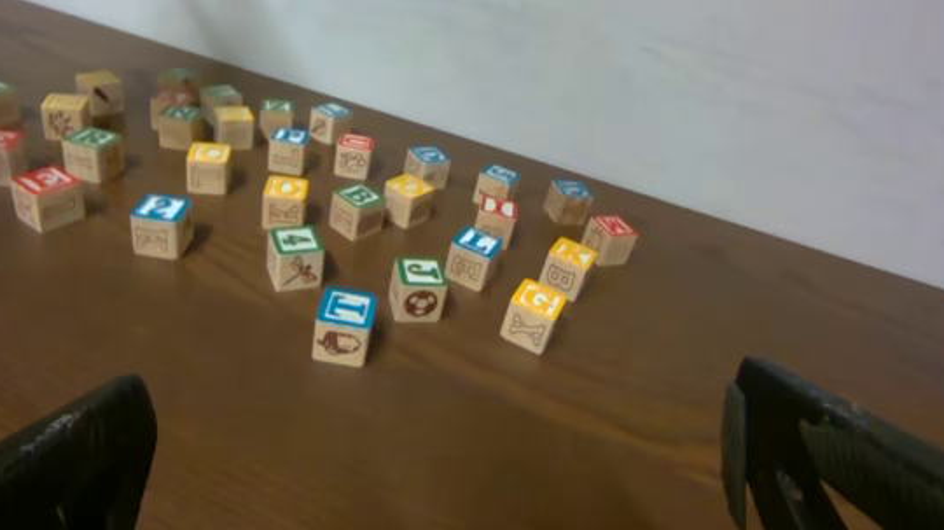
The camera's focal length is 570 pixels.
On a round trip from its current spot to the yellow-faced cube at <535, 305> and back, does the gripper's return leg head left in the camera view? yes
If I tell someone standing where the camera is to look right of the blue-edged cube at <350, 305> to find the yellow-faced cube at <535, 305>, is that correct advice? yes
